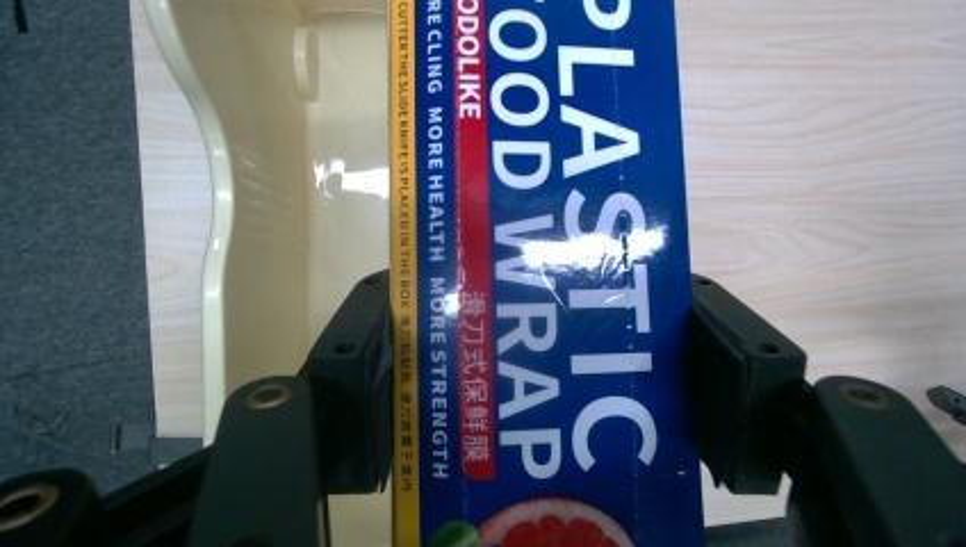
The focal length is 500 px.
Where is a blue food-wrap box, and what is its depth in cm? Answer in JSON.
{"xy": [547, 461], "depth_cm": 8.4}
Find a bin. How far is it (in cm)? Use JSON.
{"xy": [276, 62], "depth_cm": 31.4}
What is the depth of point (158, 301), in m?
0.363
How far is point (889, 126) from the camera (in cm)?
44.8
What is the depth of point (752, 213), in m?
0.429
